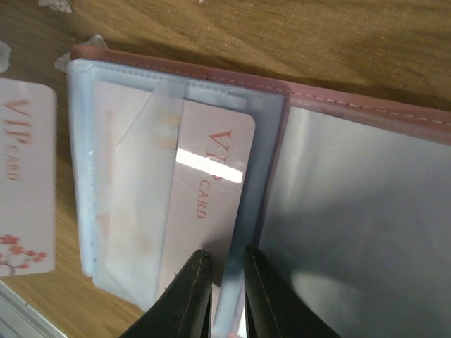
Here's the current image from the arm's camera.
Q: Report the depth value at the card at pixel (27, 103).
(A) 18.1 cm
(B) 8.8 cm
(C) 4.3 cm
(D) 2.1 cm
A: (B) 8.8 cm
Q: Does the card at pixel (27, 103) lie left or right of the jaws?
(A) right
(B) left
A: (B) left
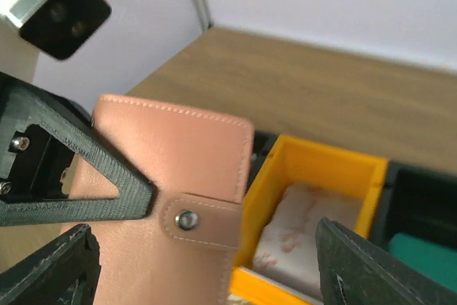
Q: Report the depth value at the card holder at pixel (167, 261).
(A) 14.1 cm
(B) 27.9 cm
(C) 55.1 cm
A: (A) 14.1 cm
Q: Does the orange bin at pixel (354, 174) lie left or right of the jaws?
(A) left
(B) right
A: (B) right
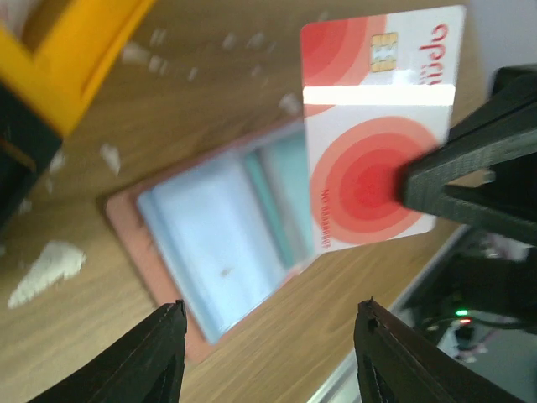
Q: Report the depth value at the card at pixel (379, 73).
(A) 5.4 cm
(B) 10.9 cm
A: (B) 10.9 cm
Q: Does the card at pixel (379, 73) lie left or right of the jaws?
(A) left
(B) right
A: (B) right
